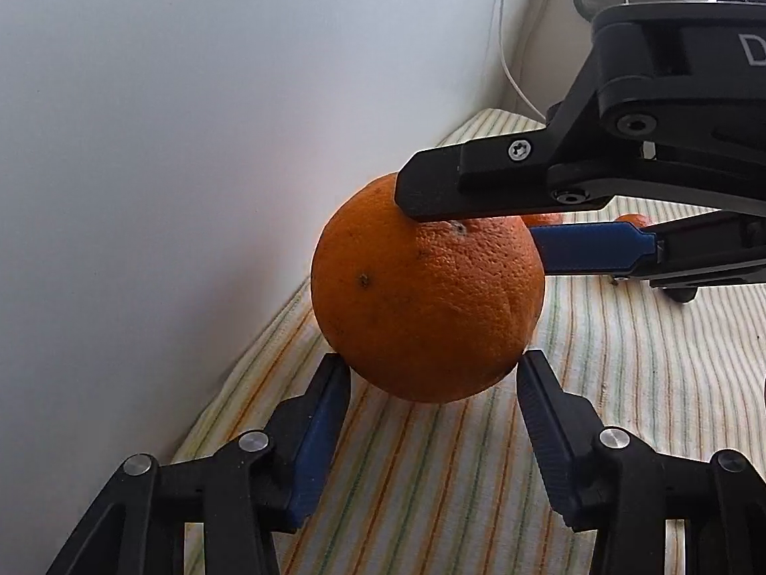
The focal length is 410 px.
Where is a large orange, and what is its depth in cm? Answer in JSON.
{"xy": [432, 309], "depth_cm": 10.2}
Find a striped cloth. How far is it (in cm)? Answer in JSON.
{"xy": [432, 563], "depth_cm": 9.8}
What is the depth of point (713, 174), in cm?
6.6
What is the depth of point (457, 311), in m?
0.10
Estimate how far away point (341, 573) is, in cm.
9.1
